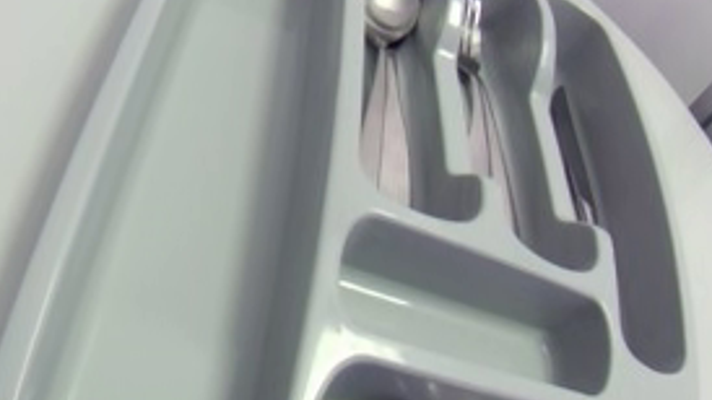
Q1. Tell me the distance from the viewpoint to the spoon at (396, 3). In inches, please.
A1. 13.6 in

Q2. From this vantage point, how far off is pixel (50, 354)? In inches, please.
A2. 6.1 in

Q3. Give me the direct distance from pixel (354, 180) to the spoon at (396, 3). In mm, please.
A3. 179 mm

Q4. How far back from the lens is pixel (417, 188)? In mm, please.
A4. 280 mm

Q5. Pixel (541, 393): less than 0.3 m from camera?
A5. yes

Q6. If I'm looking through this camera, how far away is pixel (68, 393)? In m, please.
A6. 0.166 m

